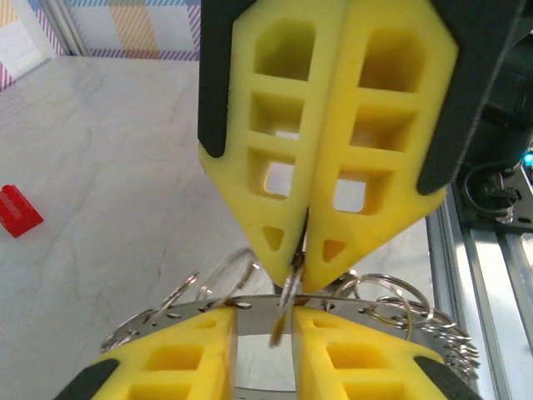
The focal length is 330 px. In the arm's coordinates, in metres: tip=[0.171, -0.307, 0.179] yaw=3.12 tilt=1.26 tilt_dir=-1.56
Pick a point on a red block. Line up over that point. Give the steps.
Red block: at (19, 217)
Where the gripper would land: (264, 324)
Error right in the picture: about -0.267 m
Error up in the picture: about 0.190 m
Picture right, in the arm's axes = (cos(yaw), sin(yaw)) = (cos(3.12), sin(3.12)) = (-1.000, 0.022)
Picture up, in the arm's axes = (-sin(yaw), cos(yaw)) = (-0.022, -1.000)
Move = error right * picture right + error up * picture up = -0.267 * (-1.000, 0.022) + 0.190 * (-0.022, -1.000) = (0.263, -0.196) m
Target = tip + move = (0.171, -0.307) + (0.263, -0.196) = (0.434, -0.503) m
Length of the move = sqrt(0.263^2 + (-0.196)^2) = 0.328 m
Lined up already (within 0.02 m)? 0.328 >= 0.02, so no
